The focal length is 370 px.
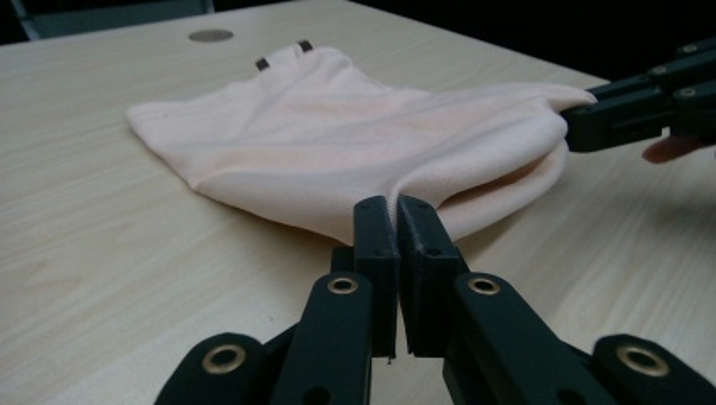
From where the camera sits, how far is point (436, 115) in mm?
214

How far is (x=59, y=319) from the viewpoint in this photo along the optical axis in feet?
0.485

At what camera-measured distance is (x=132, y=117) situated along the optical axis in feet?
0.825

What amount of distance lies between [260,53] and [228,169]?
225 millimetres

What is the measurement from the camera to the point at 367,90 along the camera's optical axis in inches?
11.75

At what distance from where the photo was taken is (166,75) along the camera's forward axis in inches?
13.15

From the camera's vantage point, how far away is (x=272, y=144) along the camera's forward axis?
0.221 metres

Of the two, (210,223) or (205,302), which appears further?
(210,223)

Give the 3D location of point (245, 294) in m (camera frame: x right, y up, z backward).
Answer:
(-0.049, -0.040, -0.161)

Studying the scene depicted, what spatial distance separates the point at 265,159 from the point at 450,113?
11.0 centimetres

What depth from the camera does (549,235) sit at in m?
0.197

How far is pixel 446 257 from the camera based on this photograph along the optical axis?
0.074 m

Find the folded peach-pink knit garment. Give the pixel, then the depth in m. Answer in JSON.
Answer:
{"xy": [363, 134], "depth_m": 0.232}

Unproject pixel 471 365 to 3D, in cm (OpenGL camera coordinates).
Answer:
(2.1, -3.0, -6.8)

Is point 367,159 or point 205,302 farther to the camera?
point 367,159

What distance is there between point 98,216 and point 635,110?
27.2 centimetres

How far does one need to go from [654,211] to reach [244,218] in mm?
237

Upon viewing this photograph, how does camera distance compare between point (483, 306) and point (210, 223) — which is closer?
point (483, 306)
